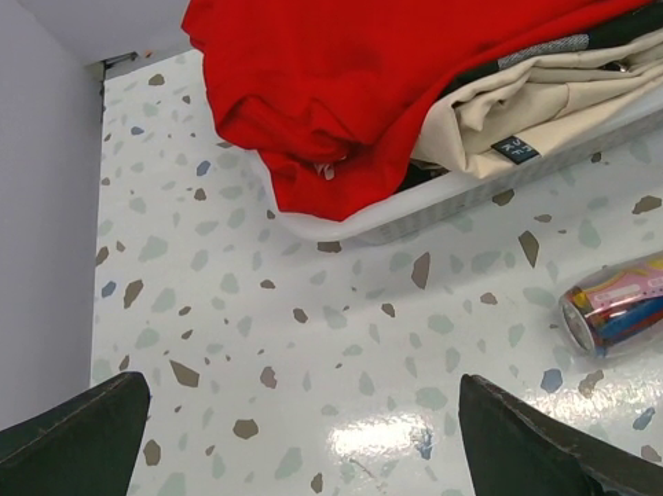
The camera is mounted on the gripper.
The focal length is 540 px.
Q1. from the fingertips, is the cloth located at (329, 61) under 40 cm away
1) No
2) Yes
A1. 2) Yes

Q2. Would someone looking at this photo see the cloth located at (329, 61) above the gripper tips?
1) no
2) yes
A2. 2) yes

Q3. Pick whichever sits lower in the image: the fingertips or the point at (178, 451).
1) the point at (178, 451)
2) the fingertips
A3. 1) the point at (178, 451)

